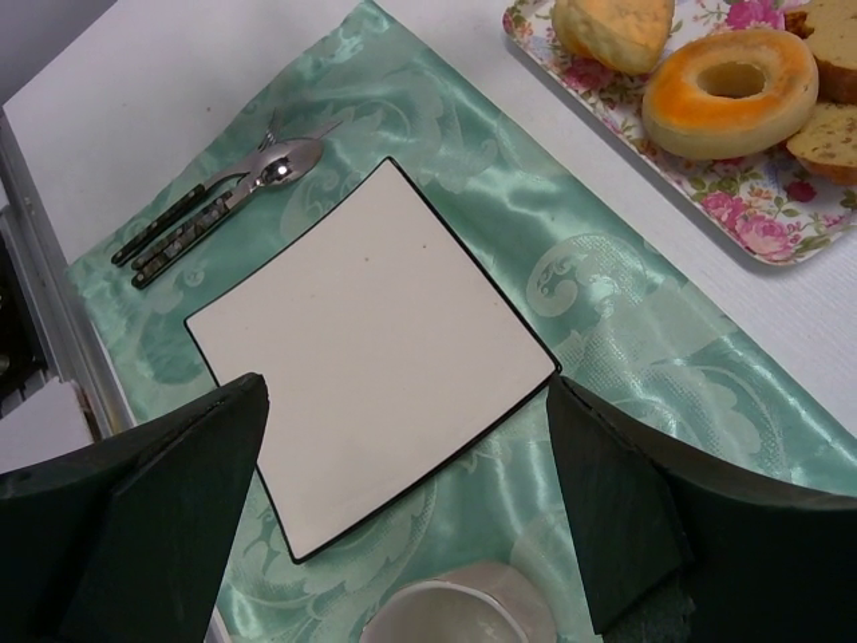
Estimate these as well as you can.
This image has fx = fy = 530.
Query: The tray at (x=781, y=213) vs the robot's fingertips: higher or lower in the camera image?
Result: higher
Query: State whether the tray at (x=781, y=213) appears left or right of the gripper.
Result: right
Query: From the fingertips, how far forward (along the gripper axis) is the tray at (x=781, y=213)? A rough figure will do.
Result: around 184 millimeters
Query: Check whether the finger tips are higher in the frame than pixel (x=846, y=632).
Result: yes
